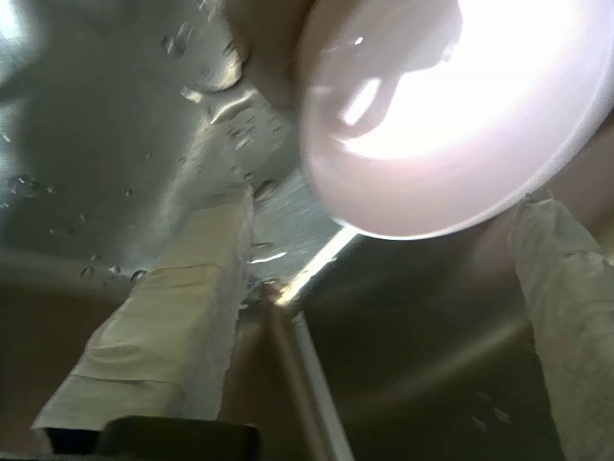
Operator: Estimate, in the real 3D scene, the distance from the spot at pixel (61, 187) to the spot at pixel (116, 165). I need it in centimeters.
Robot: 2.5 centimeters
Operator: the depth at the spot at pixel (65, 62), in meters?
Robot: 0.168 meters
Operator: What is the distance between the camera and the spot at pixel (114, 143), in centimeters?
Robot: 19.3 centimeters
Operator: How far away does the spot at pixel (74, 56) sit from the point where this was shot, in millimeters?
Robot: 167 millimeters
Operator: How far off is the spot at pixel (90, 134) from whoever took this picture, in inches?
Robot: 7.4 inches
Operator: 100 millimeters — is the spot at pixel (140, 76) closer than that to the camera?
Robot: No
